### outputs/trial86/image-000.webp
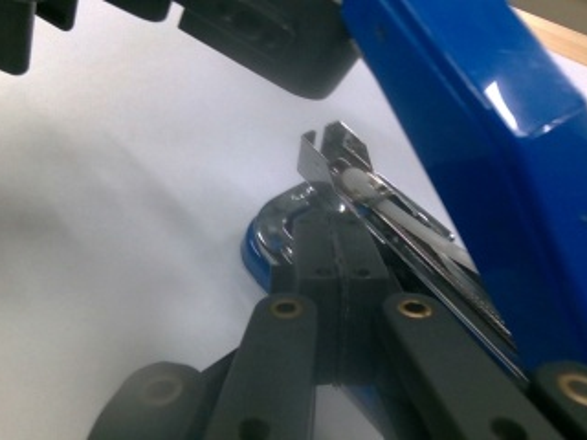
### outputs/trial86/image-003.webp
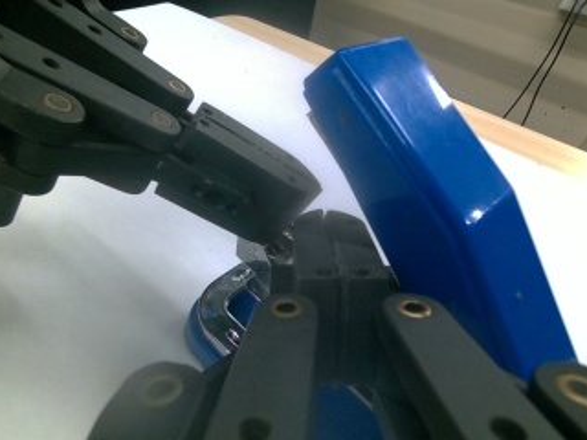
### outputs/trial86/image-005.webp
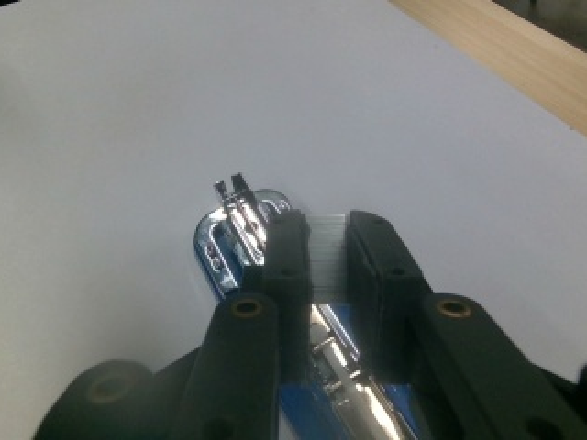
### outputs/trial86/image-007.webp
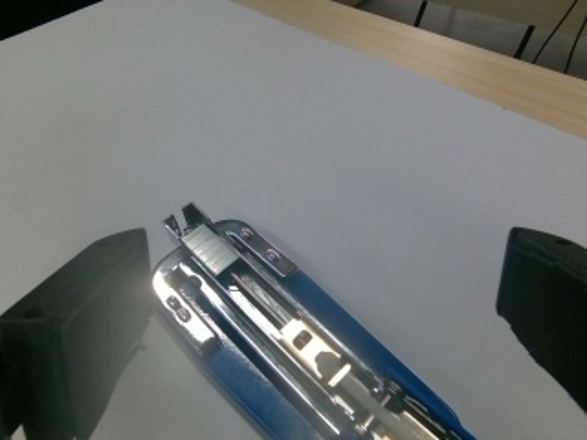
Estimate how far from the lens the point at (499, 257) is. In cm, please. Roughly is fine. 18 centimetres.
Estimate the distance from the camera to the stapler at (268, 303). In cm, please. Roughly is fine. 14 centimetres.
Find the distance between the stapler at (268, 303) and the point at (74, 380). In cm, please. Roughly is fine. 8 centimetres.
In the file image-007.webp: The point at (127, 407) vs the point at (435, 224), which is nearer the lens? The point at (127, 407).
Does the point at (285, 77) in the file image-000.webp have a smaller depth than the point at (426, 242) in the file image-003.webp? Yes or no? No.
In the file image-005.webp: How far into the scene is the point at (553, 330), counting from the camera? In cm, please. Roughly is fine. 18 centimetres.
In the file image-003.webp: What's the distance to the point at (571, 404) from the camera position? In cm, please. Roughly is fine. 4 centimetres.
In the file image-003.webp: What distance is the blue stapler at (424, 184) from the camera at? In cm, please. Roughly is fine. 7 centimetres.
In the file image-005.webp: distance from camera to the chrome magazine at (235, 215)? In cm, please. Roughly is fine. 19 centimetres.
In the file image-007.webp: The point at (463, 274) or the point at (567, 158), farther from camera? The point at (567, 158).
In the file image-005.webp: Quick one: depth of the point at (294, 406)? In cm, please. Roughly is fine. 16 centimetres.
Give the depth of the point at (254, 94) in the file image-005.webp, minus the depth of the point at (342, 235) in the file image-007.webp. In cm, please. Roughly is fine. 8 centimetres.
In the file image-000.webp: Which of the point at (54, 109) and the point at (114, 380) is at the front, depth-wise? The point at (114, 380).
